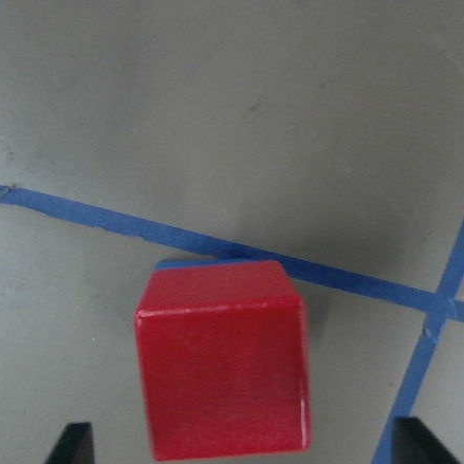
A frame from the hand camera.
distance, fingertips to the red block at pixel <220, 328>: 4 cm.
